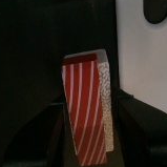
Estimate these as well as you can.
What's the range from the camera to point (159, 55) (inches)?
5.1 inches.

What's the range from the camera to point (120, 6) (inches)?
4.5 inches.

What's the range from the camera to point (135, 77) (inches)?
5.4 inches.

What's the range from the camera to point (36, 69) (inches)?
5.4 inches.

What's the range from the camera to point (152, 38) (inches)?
4.9 inches.

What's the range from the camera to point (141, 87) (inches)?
5.6 inches.

